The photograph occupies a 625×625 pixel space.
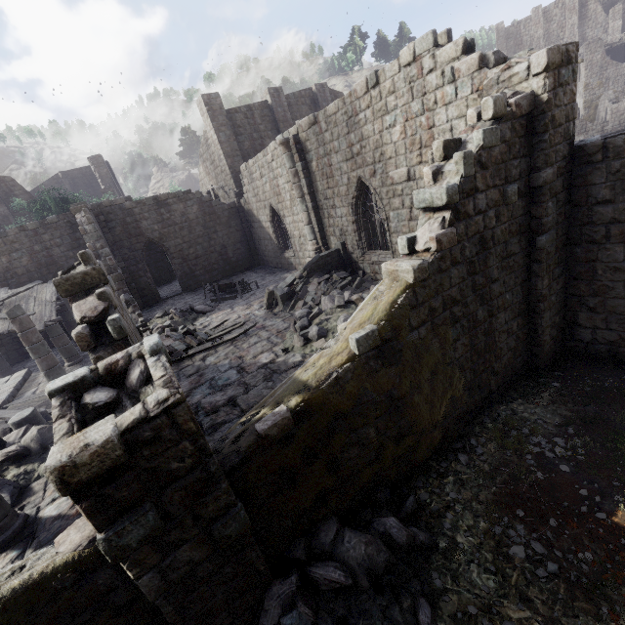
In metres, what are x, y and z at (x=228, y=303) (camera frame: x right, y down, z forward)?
(-4.52, -0.50, 16.72)

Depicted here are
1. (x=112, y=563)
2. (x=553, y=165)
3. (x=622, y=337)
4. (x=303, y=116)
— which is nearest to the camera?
(x=112, y=563)

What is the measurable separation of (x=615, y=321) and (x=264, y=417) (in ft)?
30.6

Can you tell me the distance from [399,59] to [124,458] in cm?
1108

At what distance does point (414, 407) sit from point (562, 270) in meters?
5.66

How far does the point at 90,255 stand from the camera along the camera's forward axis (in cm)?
595

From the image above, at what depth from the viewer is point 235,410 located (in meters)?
7.27

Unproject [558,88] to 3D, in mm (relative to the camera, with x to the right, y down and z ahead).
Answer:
(5081, -4637, 6465)

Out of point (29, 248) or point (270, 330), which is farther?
point (29, 248)

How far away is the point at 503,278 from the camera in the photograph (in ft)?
24.2

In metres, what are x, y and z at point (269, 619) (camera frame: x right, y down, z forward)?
(-0.65, 4.58, 4.66)

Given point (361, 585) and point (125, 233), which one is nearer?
point (361, 585)

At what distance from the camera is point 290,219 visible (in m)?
17.7

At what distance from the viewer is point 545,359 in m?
8.64

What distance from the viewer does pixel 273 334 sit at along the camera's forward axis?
1094 centimetres

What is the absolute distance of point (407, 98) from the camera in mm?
9000

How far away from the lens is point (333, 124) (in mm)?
11891

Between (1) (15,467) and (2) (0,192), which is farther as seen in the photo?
(2) (0,192)

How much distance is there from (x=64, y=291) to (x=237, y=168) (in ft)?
64.8

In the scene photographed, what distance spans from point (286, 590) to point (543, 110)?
32.9 ft

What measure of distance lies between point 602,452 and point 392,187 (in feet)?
29.4

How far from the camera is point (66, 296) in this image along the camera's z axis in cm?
552

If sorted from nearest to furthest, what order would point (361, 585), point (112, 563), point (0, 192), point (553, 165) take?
1. point (112, 563)
2. point (361, 585)
3. point (553, 165)
4. point (0, 192)
